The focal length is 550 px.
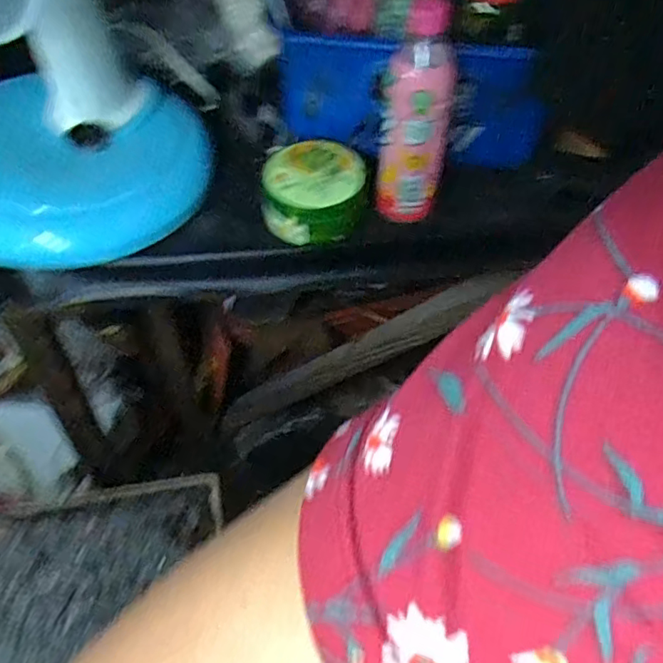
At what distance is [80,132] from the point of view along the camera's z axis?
1.869 ft

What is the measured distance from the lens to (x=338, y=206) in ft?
1.752

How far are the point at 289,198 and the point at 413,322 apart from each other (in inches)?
14.47

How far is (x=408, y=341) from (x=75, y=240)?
489mm

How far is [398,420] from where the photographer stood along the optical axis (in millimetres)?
140

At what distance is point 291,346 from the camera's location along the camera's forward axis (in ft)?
3.312

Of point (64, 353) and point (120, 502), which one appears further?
point (64, 353)

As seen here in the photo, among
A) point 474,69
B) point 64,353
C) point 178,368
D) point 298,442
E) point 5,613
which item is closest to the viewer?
point 5,613

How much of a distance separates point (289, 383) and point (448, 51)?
0.633 meters

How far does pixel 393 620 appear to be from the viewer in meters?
0.116

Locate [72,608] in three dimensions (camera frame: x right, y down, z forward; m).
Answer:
(-0.129, 0.137, 0.273)

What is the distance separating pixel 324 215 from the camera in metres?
0.539

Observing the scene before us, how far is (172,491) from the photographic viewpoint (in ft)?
1.020

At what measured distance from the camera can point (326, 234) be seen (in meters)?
0.559

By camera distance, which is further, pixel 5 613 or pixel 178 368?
pixel 178 368

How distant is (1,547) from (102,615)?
0.067 meters

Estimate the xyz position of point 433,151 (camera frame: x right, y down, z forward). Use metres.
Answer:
(0.097, -0.170, 0.521)

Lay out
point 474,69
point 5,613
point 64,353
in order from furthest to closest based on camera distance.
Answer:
point 64,353 → point 474,69 → point 5,613

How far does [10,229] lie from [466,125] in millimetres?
468

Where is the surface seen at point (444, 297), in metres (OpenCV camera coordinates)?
(0.165, -0.049, 0.805)

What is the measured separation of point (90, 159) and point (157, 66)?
0.153 metres

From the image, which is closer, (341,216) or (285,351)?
(341,216)

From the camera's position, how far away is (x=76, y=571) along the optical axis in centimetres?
28.3
